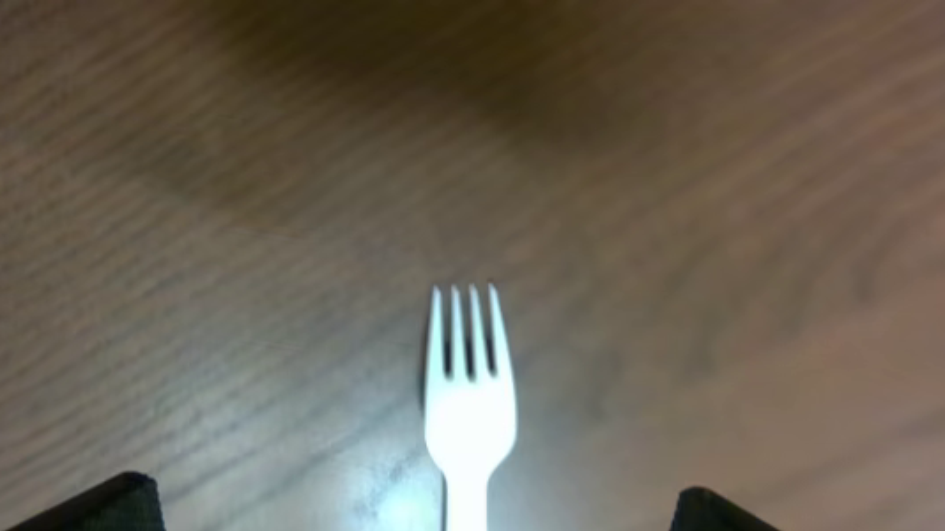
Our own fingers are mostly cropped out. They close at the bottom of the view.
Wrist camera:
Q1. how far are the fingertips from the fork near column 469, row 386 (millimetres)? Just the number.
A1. 73

